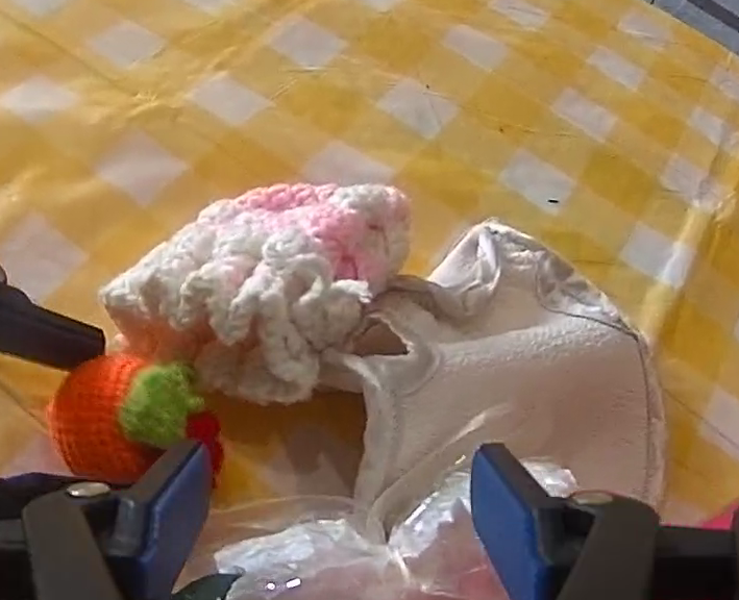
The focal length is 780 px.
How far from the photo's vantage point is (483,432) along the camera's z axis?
0.724 feet

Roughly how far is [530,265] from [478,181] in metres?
0.07

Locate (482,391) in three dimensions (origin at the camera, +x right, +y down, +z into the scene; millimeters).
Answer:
(33, 27, 226)

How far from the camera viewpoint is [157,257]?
0.732 feet

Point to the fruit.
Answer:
(105,417)

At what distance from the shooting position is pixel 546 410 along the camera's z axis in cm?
23.9

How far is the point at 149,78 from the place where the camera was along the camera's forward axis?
0.33m

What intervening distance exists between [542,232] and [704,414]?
100 mm

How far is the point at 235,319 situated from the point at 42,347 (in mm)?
57

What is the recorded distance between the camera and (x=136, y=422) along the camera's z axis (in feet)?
0.67

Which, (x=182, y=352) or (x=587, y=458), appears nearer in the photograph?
(x=182, y=352)

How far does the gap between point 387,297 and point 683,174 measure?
0.20m

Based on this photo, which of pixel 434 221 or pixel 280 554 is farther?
pixel 434 221

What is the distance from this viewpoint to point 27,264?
0.27m

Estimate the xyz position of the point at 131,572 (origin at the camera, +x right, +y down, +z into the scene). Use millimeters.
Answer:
(-29, 34, 89)

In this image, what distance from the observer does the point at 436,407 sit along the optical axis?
214 millimetres

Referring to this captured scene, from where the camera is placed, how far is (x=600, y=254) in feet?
1.05

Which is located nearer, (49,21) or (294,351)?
(294,351)
